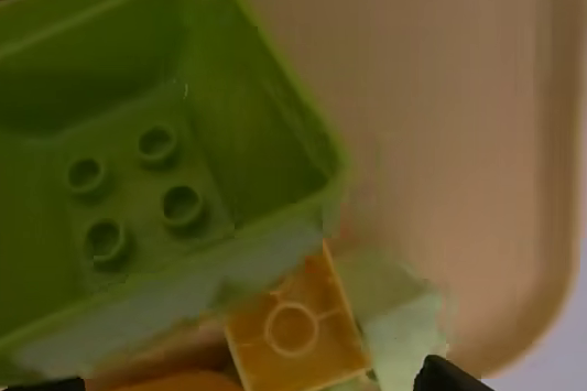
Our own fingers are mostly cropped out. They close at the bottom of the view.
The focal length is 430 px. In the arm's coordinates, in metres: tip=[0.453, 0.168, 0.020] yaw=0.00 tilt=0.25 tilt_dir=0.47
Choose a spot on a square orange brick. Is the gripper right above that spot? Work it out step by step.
Square orange brick: at (295, 332)
Where the gripper would land: (234, 346)
Error right in the image ≈ 0.016 m
Error up in the image ≈ 0.002 m
Image right, in the arm's axes = (cos(yaw), sin(yaw)) = (cos(0.00), sin(0.00)) = (1.000, 0.000)
Image up, in the arm's axes = (-sin(yaw), cos(yaw)) = (0.000, 1.000)
Move = error right × image right + error up × image up = 0.016 × (1.000, 0.000) + 0.002 × (0.000, 1.000) = (0.016, 0.002) m
Goal = tip + move = (0.453, 0.168) + (0.016, 0.002) = (0.469, 0.170) m
Length of the move = √(0.016² + 0.002²) = 0.016 m
Lined up (within 0.02 m)? 0.016 < 0.02, so yes
